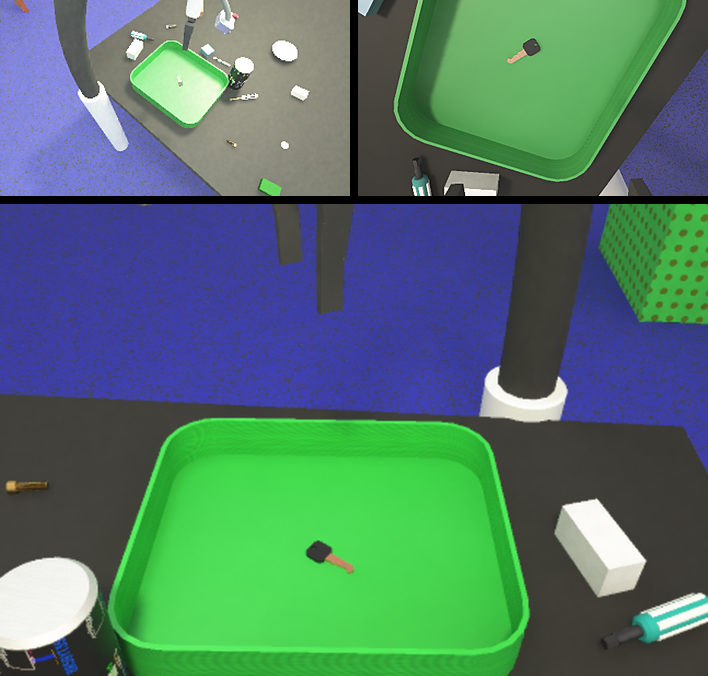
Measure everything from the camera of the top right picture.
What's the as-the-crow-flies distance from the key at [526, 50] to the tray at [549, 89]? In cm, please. 6.3 cm.
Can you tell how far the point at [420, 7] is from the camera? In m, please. 0.264 m.
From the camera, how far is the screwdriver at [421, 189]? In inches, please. 15.6 in.
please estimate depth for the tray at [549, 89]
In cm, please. 34.8 cm.
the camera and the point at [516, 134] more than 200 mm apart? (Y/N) Y.
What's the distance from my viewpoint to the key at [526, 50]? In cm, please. 32.2 cm.
